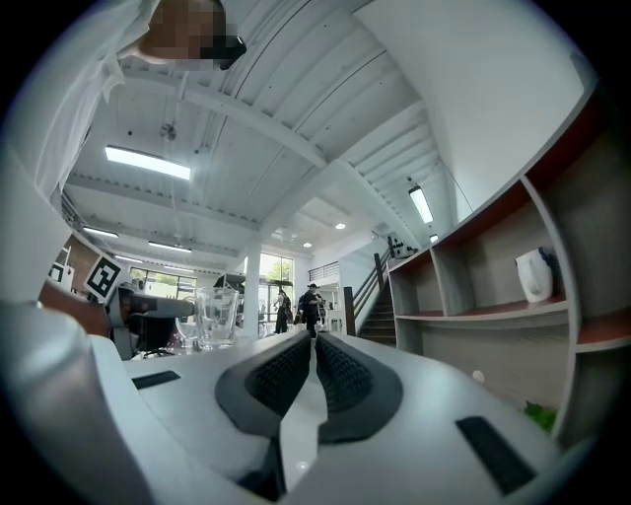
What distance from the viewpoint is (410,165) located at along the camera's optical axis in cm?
176.4

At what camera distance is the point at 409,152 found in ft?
5.174

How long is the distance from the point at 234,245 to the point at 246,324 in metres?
2.291

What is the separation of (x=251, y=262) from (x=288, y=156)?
2278 millimetres

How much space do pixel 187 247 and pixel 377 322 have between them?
17.688ft

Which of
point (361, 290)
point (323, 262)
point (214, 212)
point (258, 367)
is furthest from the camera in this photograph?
point (323, 262)

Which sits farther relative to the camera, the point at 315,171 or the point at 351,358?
the point at 315,171

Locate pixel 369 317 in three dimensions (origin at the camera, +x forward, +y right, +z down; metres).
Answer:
(3.715, 1.433, 1.612)

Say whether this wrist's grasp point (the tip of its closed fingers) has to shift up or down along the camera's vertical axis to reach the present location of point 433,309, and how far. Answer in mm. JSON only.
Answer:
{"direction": "down", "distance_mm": 167}

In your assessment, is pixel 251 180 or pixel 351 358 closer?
pixel 351 358

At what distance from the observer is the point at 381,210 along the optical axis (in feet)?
8.244

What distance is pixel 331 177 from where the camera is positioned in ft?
5.774

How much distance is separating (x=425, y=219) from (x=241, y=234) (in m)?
4.054

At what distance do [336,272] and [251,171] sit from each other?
4292mm

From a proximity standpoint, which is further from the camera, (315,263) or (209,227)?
(315,263)

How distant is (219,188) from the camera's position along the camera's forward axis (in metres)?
2.045

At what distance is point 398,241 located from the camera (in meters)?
7.261

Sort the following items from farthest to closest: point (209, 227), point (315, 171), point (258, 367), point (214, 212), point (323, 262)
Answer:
point (323, 262)
point (209, 227)
point (214, 212)
point (315, 171)
point (258, 367)

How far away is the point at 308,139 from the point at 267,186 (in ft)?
3.204

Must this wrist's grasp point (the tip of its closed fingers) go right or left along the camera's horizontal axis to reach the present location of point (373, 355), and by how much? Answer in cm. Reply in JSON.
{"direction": "right", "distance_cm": 3.9}

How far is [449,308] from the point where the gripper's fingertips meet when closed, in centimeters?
44.1

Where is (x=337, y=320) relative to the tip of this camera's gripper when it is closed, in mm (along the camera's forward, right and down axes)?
(3825, 617, 1698)

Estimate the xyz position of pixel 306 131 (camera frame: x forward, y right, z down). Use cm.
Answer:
(139.4, -10.7, -141.1)

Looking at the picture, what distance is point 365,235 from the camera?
228.22 inches

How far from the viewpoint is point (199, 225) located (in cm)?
289.5

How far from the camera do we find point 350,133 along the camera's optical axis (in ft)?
4.543

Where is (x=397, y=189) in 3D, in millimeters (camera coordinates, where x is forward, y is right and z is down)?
(2268, 1420, -1158)
